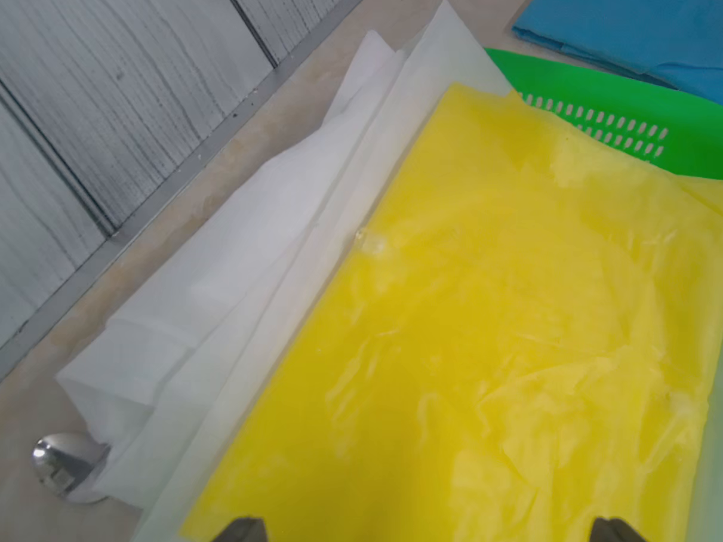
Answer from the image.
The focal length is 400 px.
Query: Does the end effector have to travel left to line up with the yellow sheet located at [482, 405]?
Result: nope
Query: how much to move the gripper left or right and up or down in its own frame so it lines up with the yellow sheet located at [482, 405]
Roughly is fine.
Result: right: 3cm / down: 3cm
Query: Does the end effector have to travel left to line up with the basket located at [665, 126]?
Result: nope
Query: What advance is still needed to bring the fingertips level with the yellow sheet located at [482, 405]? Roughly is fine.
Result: 7cm
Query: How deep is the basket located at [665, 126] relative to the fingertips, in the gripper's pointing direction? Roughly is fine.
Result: 24cm
